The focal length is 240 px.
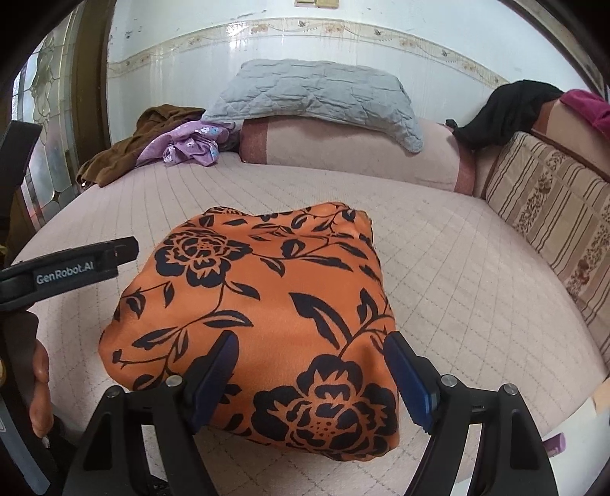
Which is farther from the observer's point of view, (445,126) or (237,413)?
(445,126)

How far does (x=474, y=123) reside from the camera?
53.9cm

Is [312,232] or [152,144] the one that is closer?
[312,232]

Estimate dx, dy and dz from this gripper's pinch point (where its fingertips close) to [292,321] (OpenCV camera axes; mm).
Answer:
(-11, -3, 21)

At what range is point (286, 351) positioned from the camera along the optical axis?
5.30 inches

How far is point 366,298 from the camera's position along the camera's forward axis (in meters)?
0.17

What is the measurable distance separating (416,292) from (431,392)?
0.755 feet

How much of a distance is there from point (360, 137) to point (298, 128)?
0.18 metres

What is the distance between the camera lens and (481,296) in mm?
273

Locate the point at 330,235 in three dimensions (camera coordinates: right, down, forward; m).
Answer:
(0.024, -0.036, 0.251)

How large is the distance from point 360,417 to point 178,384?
92mm

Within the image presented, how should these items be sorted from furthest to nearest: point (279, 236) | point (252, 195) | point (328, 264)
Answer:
point (252, 195)
point (279, 236)
point (328, 264)

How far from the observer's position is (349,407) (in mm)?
110

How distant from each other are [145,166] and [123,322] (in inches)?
27.10

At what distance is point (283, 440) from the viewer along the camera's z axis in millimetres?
104

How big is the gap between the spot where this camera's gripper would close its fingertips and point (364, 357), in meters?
0.04

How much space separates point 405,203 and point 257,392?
1.636ft

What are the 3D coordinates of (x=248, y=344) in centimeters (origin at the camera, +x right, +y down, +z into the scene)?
(-3.8, 4.7, 13.7)

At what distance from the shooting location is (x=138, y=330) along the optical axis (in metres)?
0.13

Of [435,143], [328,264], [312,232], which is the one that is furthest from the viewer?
[435,143]

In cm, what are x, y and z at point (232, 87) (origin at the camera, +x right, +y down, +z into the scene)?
(-22.5, -53.5, 51.3)

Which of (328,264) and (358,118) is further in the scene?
(358,118)

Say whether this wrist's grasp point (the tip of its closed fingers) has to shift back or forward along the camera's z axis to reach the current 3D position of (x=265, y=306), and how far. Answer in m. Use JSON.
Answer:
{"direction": "forward", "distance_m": 0.027}

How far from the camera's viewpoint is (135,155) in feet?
1.72

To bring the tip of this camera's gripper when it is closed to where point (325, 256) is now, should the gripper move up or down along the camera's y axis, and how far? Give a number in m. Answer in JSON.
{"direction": "up", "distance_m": 0.047}

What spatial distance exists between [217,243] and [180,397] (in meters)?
0.15

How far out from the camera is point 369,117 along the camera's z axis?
1.760ft
